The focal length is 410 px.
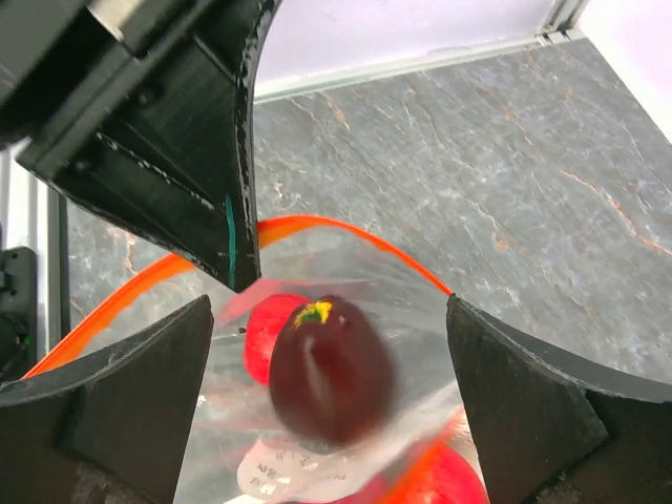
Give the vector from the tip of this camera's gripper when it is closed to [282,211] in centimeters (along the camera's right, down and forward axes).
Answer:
(-5.3, -6.5, 29.6)

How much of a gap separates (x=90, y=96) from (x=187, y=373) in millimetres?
82

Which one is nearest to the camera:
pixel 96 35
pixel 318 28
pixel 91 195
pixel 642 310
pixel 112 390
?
pixel 112 390

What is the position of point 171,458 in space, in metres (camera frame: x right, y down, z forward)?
(-0.044, 0.056, 0.111)

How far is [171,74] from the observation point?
0.119m

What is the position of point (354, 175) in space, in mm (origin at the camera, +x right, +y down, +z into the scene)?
(23, -87, 466)

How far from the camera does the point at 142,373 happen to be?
3.72 inches

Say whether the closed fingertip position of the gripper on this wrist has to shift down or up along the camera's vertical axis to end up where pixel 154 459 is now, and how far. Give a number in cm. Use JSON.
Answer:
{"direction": "down", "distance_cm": 3.0}

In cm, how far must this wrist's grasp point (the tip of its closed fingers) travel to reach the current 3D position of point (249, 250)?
3.8

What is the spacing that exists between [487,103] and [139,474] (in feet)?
1.779

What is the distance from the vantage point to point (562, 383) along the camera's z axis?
7.5 centimetres

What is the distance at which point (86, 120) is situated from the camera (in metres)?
0.112

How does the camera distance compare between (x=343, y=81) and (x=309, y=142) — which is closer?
(x=309, y=142)

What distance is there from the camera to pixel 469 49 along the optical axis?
0.577 metres

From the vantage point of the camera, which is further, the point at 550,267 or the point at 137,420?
the point at 550,267

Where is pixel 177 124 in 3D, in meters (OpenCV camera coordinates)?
(-0.049, -0.040, 0.127)

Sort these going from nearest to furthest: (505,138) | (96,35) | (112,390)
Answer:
1. (112,390)
2. (96,35)
3. (505,138)

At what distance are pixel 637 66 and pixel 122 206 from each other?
65.4cm

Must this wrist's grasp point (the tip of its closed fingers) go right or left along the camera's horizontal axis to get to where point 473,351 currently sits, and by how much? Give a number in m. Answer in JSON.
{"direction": "right", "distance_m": 0.043}

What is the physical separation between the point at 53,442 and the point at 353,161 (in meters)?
0.437

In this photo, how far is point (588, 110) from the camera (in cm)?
51.5

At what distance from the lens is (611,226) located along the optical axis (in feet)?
1.466

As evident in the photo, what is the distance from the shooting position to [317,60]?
57.0cm

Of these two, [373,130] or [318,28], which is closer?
[373,130]

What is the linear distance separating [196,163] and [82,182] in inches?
1.37

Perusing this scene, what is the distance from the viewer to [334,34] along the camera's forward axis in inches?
21.39

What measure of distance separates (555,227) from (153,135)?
43.5 centimetres
